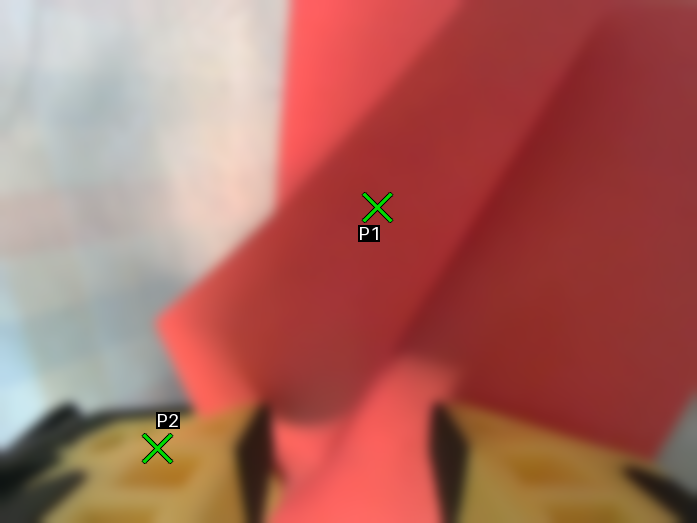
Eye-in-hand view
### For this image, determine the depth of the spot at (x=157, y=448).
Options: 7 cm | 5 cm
7 cm

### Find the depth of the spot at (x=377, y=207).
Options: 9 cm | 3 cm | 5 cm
9 cm

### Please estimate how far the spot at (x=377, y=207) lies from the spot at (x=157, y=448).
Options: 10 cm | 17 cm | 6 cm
6 cm

